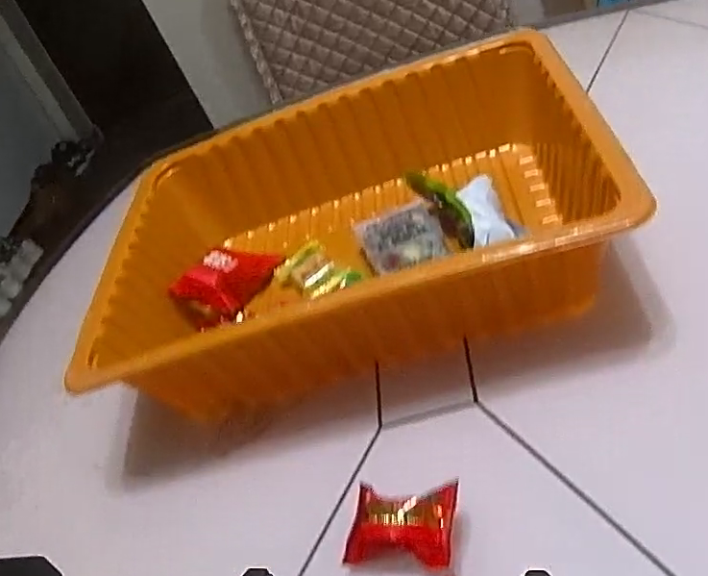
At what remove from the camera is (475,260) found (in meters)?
0.278

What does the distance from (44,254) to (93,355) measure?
7.879ft

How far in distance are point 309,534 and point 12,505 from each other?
0.699ft

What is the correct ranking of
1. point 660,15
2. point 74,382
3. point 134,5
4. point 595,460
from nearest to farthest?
point 595,460
point 74,382
point 660,15
point 134,5

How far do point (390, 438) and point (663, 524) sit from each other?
0.418 ft

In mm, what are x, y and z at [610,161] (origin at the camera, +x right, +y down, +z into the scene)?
(110, -58, 296)

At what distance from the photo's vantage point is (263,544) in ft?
0.980

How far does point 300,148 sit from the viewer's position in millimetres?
463

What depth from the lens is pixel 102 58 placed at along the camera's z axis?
9.824ft

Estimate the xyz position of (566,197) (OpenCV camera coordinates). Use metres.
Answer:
(0.111, -0.050, 0.368)

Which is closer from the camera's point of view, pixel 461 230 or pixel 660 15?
pixel 461 230

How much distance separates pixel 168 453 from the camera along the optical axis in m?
0.365

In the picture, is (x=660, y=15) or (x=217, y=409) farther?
(x=660, y=15)

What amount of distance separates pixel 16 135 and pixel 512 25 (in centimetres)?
236.2

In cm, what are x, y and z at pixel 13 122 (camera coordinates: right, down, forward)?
(-144.2, -75.2, 278.3)

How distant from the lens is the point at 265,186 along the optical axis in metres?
0.475

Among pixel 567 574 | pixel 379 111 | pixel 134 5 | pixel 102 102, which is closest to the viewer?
pixel 567 574

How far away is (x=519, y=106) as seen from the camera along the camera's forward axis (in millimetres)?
434

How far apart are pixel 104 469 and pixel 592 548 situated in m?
0.266

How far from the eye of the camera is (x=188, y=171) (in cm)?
47.5

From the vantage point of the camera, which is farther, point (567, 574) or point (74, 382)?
point (74, 382)

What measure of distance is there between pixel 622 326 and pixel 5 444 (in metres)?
0.388

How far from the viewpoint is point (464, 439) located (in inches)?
11.82
